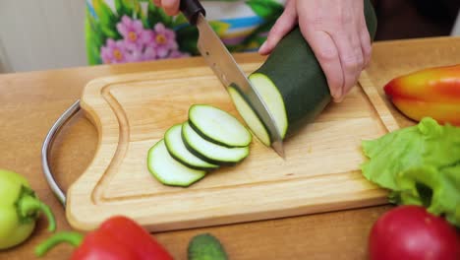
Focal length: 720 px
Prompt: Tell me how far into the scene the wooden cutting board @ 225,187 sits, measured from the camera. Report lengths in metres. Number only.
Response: 0.82

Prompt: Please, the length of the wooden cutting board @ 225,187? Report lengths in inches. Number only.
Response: 14

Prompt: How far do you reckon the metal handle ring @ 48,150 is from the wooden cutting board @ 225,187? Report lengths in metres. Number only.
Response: 0.22

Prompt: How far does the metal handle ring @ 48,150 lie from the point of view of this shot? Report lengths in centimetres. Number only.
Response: 87

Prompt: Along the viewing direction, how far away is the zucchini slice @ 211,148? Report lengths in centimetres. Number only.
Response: 84

